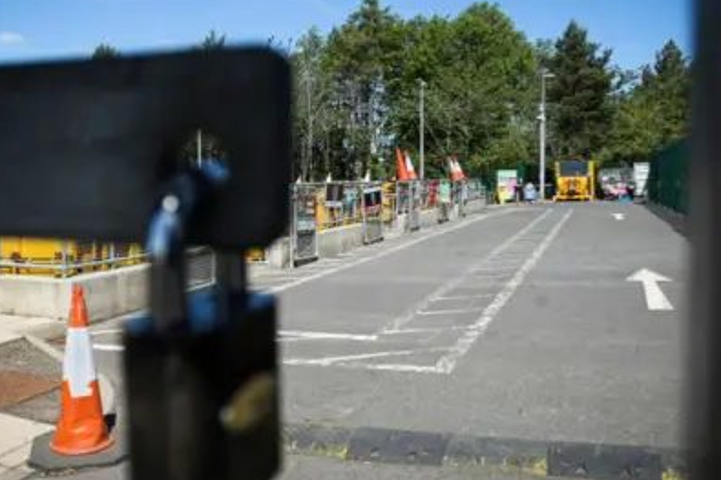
Next: overall length of the orange traffic cone near (81, 391). Answer in meters.
0.72 m
